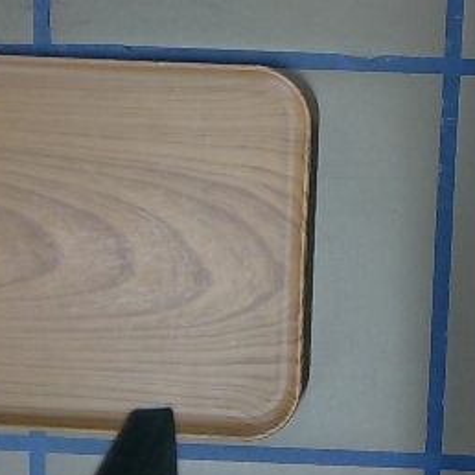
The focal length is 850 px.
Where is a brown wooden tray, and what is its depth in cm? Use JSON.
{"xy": [37, 242], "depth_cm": 51.4}
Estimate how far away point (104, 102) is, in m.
0.508
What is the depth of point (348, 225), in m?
0.512
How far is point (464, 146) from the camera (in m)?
0.507
